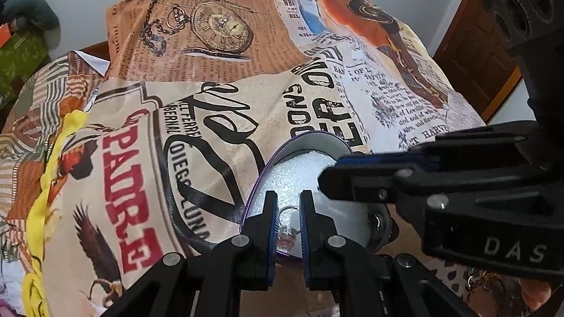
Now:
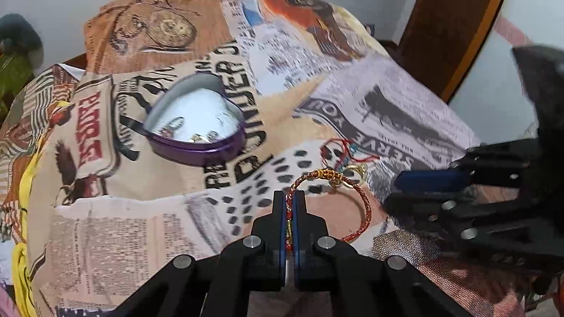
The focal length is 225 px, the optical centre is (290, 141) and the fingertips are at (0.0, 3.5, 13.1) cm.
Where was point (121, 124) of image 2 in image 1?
[183, 198]
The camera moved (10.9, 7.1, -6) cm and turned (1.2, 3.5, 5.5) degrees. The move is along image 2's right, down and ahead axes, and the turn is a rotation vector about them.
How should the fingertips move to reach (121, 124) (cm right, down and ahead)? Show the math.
Match in image 1: (183, 198)
Lens distortion: too large to triangulate
Estimated depth ~ 20.0 cm
Right of the camera ~ -19.0 cm
Down from the camera ~ -1.9 cm
Offset = (right, down, depth) - fingertips = (-19.0, -1.9, 20.0) - (0.0, 3.5, 13.1) = (-19.0, -5.4, 6.9) cm
Between the fingers? no
